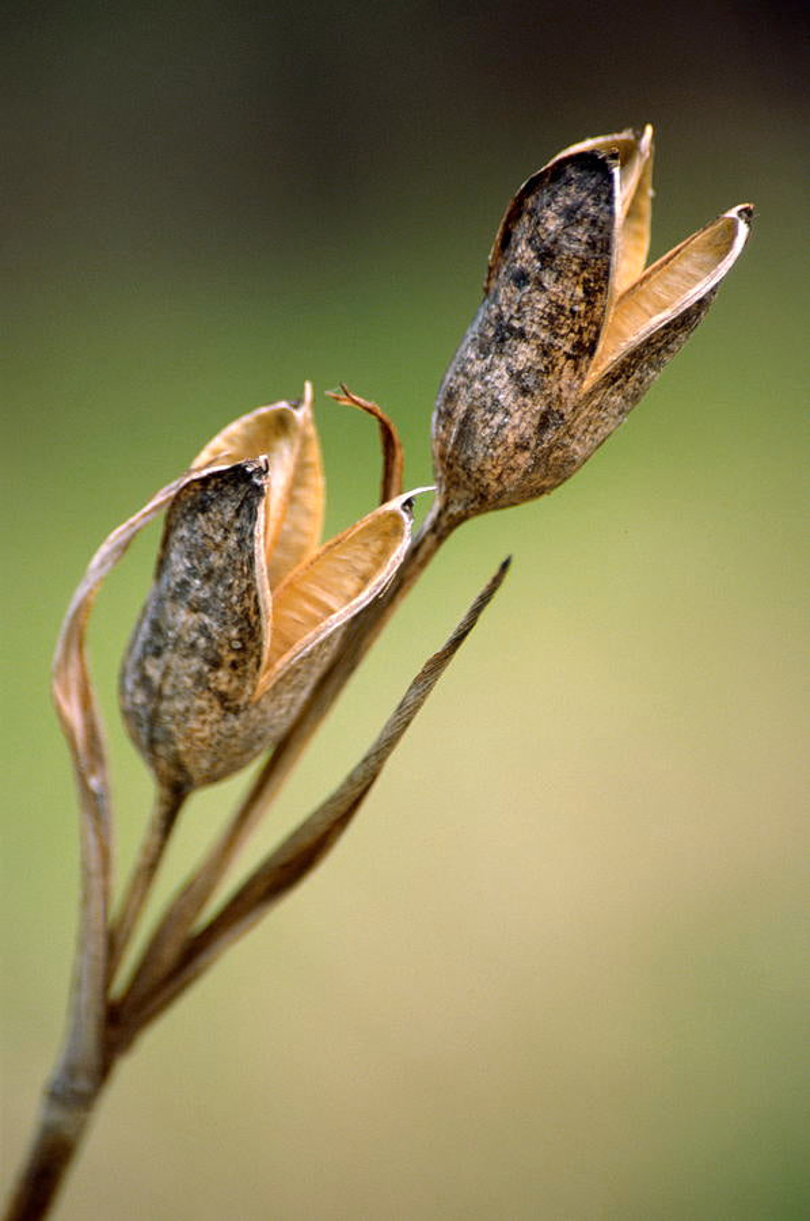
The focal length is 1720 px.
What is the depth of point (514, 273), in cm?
16.3
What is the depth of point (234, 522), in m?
0.161
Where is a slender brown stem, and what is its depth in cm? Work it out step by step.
Position in the image: (274, 780)
Opposite edges: (124, 1024), (441, 516)
Apparent size = √((441 - 124)² + (1024 - 516)²) = 599 px
Real size ≈ 6.2 cm
Depth = focal length · real size / apparent size = 1720 · 6.2 / 599 = 17.8 cm
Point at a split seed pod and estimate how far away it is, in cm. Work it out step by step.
Position in the image: (248, 600)
Opposite edges: (170, 787), (308, 391)
Apparent size = √((308 - 170)² + (787 - 391)²) = 419 px
Real size ≈ 4.1 cm
Depth = focal length · real size / apparent size = 1720 · 4.1 / 419 = 16.8 cm
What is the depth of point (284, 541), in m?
0.179
